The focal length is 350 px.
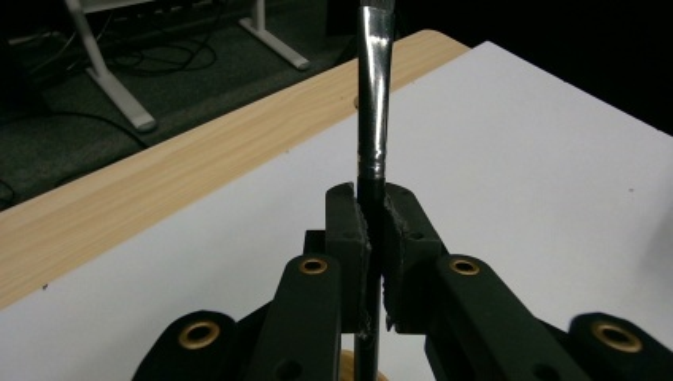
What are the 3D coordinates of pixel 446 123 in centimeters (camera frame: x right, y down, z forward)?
(12.4, -7.7, 39.0)

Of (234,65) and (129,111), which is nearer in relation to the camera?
(129,111)

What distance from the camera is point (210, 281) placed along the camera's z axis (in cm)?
24.0

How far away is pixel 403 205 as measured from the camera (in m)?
0.093

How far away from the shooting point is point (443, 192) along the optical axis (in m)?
0.322

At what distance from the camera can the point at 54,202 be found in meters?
0.285

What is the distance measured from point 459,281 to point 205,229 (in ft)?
0.773

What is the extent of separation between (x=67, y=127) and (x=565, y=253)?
1.543 metres

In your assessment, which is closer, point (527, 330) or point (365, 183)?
point (527, 330)

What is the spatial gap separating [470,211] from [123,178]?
12.43 inches

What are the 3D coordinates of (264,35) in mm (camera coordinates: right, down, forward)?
(-363, -777, 1720)

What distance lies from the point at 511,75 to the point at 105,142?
131.2 centimetres

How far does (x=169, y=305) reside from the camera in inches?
8.92

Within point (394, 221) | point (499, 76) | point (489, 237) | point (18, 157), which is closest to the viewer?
point (394, 221)

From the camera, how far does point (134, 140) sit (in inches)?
49.16

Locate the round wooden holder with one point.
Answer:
(346, 369)

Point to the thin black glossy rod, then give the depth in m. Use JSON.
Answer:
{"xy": [373, 103], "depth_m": 0.088}

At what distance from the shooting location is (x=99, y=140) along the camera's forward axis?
1231 mm

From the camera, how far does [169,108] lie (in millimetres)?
1357
